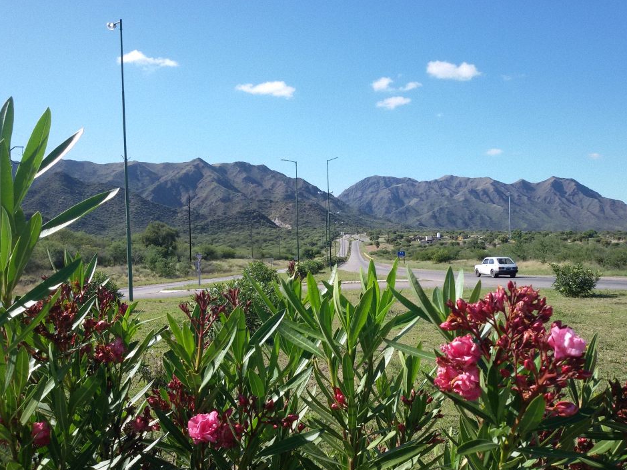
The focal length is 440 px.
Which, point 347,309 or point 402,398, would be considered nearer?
point 347,309

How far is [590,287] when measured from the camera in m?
14.7

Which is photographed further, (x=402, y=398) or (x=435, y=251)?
(x=435, y=251)

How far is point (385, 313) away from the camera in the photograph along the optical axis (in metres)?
1.01

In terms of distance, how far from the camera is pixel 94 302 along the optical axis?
134 centimetres

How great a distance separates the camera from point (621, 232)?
69.6m

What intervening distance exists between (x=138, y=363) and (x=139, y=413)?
168 millimetres

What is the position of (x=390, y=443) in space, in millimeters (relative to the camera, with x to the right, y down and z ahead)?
(209, 567, 1179)

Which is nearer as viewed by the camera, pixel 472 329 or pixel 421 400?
pixel 472 329

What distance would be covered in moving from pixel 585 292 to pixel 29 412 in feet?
55.8

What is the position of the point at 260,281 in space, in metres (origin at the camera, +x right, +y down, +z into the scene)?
(-1.24, 1.10, 10.25)

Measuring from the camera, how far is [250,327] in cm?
936

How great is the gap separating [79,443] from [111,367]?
193 mm

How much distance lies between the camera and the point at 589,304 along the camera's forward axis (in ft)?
41.9

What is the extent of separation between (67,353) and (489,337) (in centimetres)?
100

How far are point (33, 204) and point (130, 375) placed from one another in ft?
185

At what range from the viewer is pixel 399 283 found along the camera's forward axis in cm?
2173

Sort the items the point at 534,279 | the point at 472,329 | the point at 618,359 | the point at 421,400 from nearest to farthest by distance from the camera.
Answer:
1. the point at 472,329
2. the point at 421,400
3. the point at 618,359
4. the point at 534,279

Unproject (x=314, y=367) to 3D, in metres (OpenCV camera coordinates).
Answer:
(0.00, 0.35, 1.17)

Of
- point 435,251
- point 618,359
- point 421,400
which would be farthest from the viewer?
point 435,251

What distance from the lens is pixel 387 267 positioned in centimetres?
3586

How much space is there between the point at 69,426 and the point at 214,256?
53.7 meters

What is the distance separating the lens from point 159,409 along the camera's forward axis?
3.55 ft
